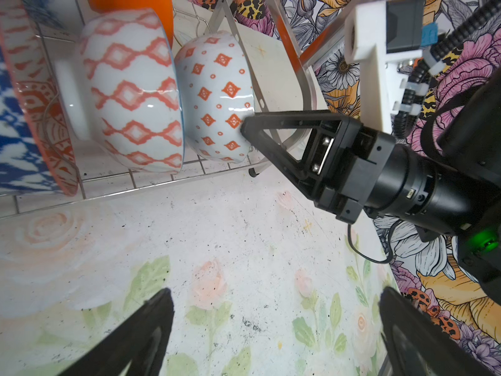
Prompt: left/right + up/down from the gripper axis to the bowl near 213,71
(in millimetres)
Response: You'd move 47mm to the left and 85mm up.

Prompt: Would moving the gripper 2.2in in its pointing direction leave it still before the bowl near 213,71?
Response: Yes.

